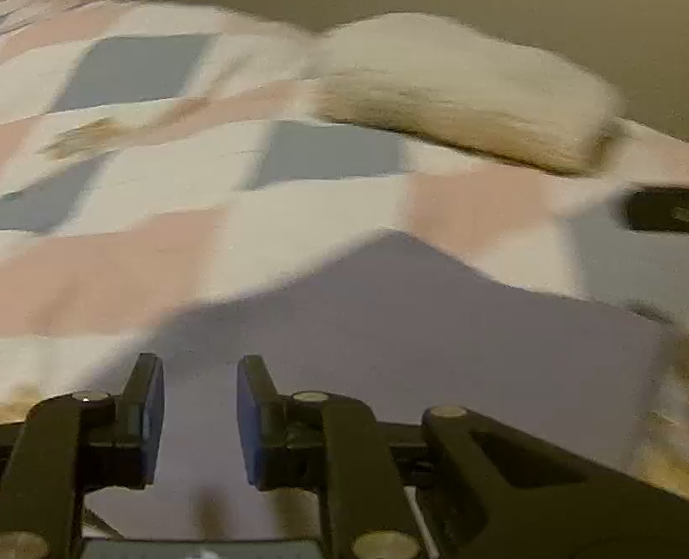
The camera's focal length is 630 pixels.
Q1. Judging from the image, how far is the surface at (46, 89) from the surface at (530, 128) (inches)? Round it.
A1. Just about 19 in.

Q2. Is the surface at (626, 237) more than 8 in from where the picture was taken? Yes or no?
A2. yes

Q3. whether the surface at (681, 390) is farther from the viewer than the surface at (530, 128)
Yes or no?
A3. no

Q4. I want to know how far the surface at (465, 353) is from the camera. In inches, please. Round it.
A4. Roughly 11 in from the viewpoint.

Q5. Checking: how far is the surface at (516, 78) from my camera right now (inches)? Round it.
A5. It's roughly 21 in from the lens.

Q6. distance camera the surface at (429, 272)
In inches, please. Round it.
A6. Maybe 13 in.

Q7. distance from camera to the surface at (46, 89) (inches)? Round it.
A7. 23 in, roughly.

